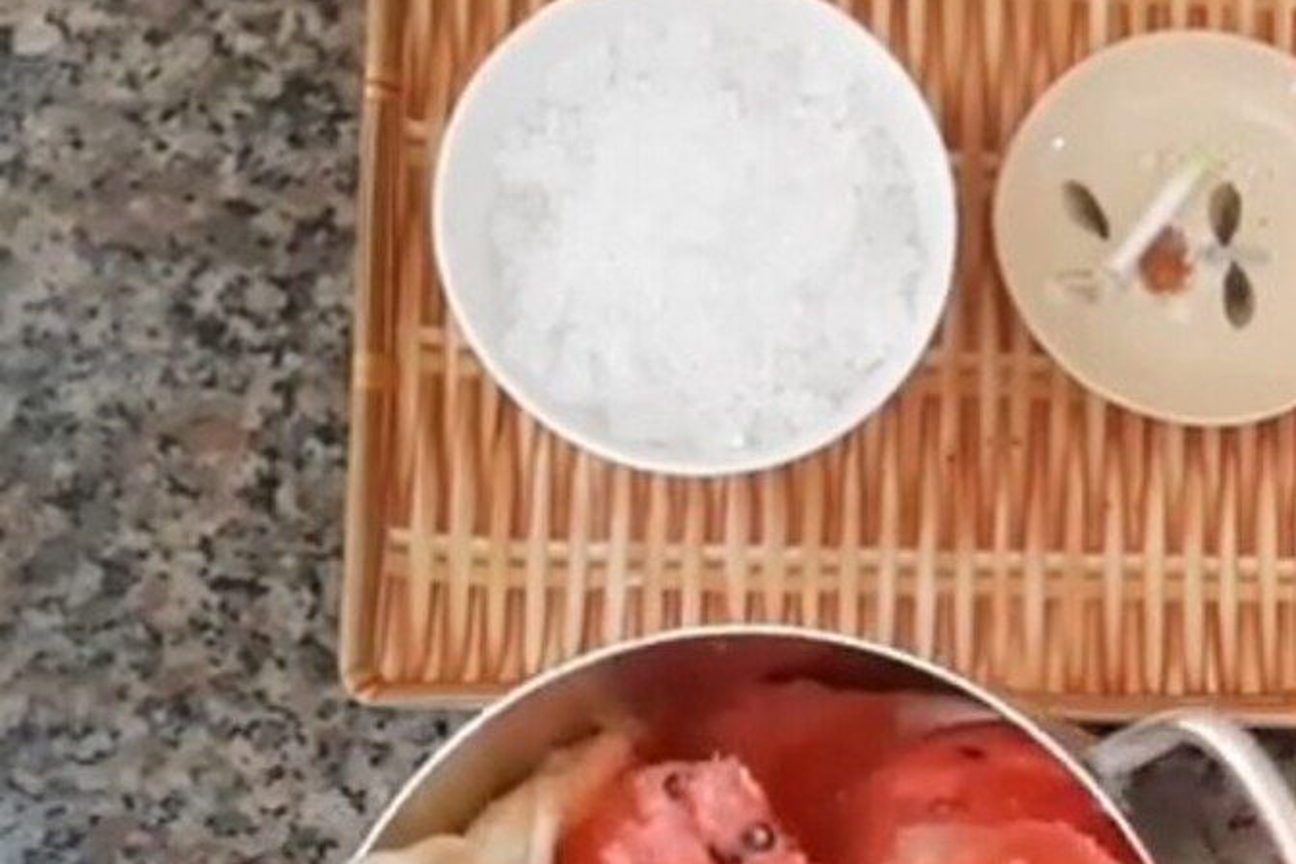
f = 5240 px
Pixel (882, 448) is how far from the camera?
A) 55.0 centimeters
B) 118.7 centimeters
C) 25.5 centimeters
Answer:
B
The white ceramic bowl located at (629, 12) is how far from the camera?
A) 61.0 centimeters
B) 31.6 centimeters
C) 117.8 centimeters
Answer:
C
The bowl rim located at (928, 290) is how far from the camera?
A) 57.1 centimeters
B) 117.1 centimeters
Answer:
B
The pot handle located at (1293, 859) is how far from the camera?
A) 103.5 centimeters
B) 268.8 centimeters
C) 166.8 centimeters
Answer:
A
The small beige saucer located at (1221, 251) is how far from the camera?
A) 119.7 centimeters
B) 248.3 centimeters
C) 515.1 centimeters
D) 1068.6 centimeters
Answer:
A
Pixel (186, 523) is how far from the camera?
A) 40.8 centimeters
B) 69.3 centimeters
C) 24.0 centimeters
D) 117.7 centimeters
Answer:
D
